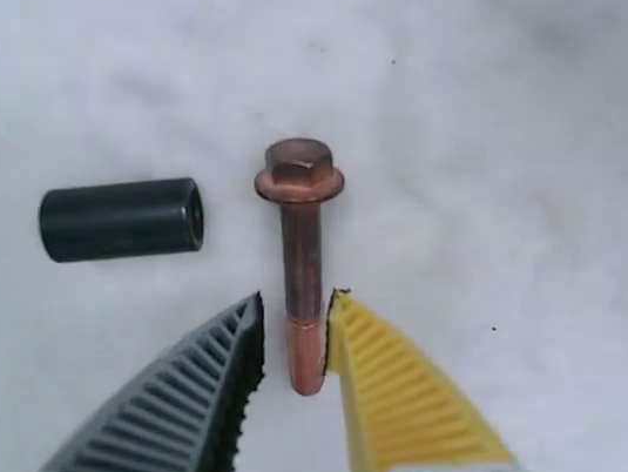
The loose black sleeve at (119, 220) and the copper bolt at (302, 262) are 4.4cm apart.
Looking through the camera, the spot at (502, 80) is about 12.5cm away.
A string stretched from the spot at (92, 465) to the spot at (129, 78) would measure 8.6cm.
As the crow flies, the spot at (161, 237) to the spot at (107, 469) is 5.8cm.
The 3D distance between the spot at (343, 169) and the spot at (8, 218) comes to 8.9cm.
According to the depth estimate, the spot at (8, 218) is 13.9cm from the camera.
